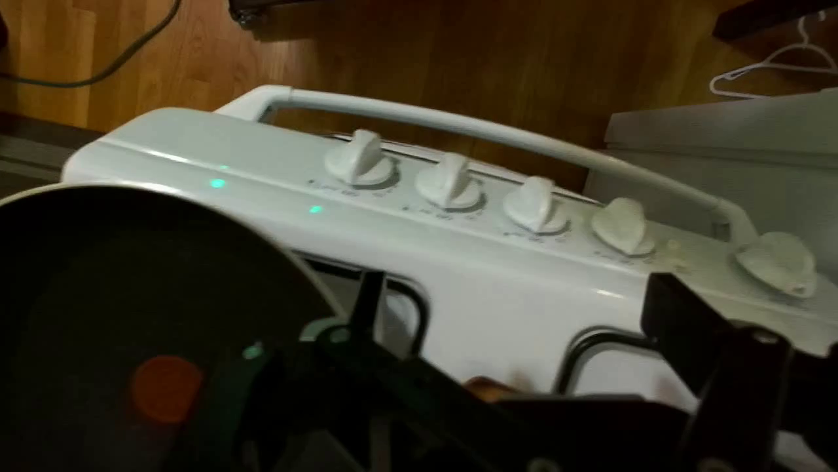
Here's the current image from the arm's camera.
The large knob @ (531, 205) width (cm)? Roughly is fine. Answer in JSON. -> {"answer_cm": 3}
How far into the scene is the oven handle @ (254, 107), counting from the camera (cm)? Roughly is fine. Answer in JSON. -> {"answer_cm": 44}
